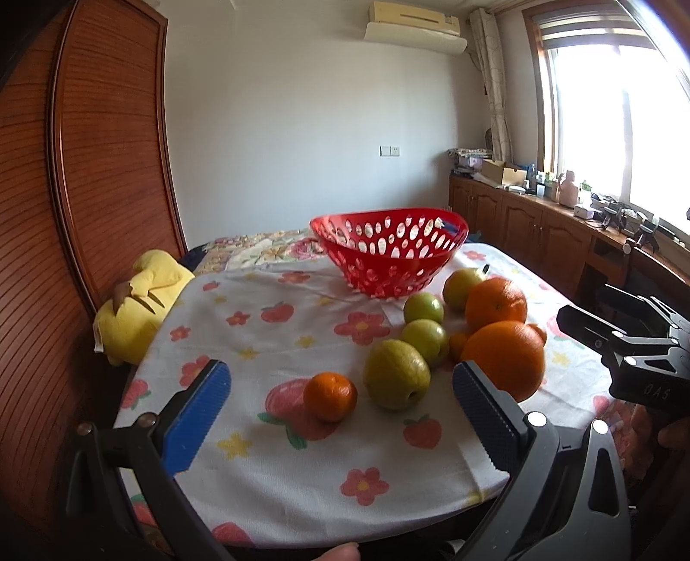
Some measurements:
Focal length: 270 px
Quick check: how far is the surface at (455,266) from the surface at (548,302), in cm? I get 20 centimetres.
Less than 10 centimetres from the camera: is that where the surface at (403,373) is? Reply YES or NO. NO.
Depth-wise, which is further back, the surface at (455,266) or the surface at (200,221)? The surface at (200,221) is the farther one.
How far from the camera would you say the surface at (250,69) is, in cm? Its depth is about 149 centimetres.
am i right that the surface at (363,186) is further from camera than the surface at (548,302)
Reply YES or NO. YES.
How much distance separates the camera from the surface at (445,137), in cm? Its depth is about 197 centimetres.
What's the spatial distance between the surface at (250,69) and the surface at (403,373), in cm? That's roughly 234 centimetres.
